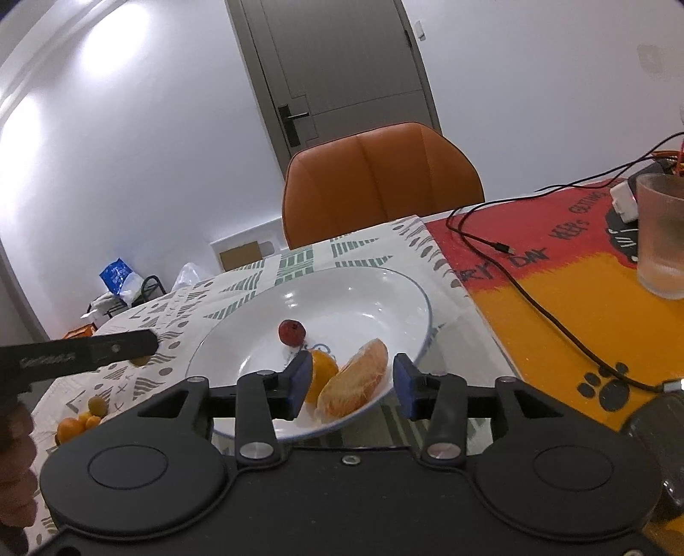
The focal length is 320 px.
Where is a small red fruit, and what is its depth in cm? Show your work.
Pixel: (290, 331)
Edges: (277, 329), (305, 336)
Apparent span = √((305 − 277)² + (336 − 329)²) = 29 px
Actual span ≈ 2.6 cm
Depth = focal length × actual span ÷ apparent span = 320 × 2.6 ÷ 29 = 28.7 cm
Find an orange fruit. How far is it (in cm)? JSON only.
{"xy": [326, 369], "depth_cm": 21.3}
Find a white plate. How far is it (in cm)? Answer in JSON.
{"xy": [345, 307], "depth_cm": 31.1}
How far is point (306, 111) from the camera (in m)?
1.494
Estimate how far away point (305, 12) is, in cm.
123.7
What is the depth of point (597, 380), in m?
0.164
